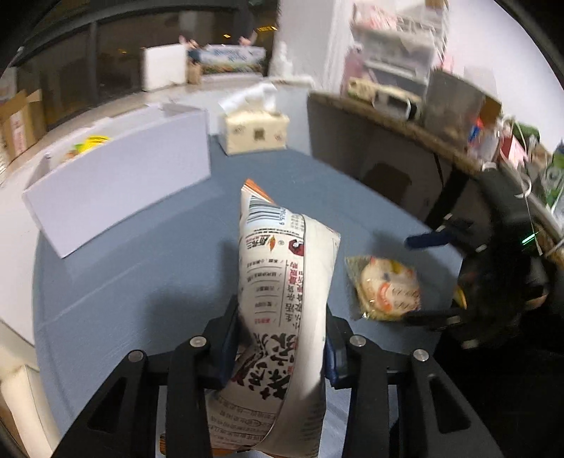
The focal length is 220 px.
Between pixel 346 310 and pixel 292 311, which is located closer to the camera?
pixel 292 311

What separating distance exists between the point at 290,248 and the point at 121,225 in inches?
11.08

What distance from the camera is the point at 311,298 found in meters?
0.087

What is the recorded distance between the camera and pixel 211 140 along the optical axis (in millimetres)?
470

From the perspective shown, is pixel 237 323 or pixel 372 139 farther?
pixel 372 139

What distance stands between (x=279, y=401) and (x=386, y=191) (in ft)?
4.559

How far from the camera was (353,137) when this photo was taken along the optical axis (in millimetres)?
982

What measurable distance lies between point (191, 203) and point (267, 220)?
0.235m

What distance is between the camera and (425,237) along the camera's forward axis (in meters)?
0.215

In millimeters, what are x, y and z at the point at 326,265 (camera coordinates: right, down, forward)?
(22, 10, 99)

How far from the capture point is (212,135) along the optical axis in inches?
19.33

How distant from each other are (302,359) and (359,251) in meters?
0.211

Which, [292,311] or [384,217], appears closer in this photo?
[292,311]

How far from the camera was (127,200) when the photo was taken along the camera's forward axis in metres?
0.249

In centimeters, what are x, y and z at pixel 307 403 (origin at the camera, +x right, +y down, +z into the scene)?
(1.2, 6.5, 7.0)

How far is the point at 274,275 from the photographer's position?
0.089m

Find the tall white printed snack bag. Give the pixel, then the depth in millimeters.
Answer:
(282, 317), 83 millimeters

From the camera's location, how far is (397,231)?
0.979 feet
